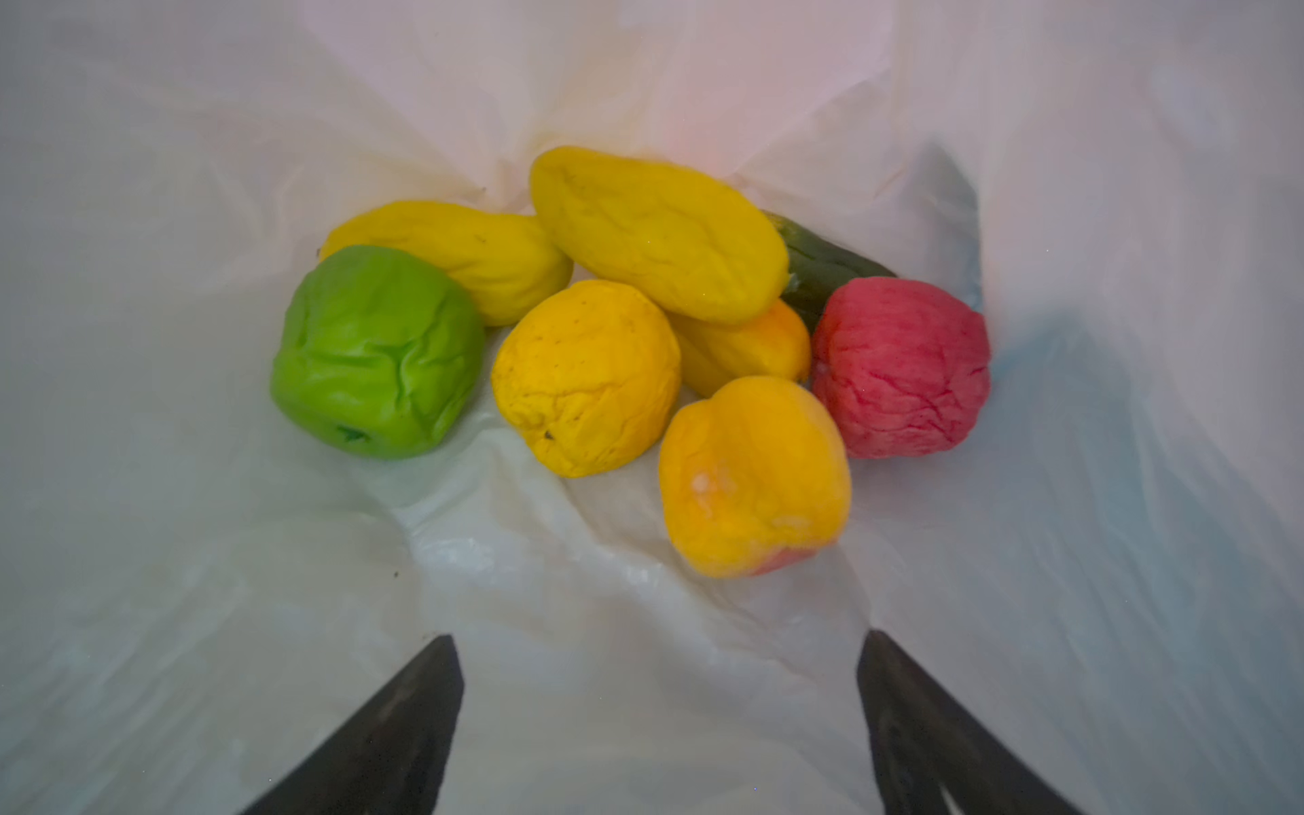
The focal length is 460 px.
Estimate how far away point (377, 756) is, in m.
0.07
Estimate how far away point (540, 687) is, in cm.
15.6
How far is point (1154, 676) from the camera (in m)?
0.17
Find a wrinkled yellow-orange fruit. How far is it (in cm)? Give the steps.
Position in the image: (754, 456)
Endpoints: (662, 498), (844, 451)
Size in pixels = √((844 − 662)² + (498 − 451)²) = 188 px
Actual size ≈ 6.2 cm
Depth = focal length × actual size ÷ size in pixels = 460 × 6.2 ÷ 188 = 15.2 cm
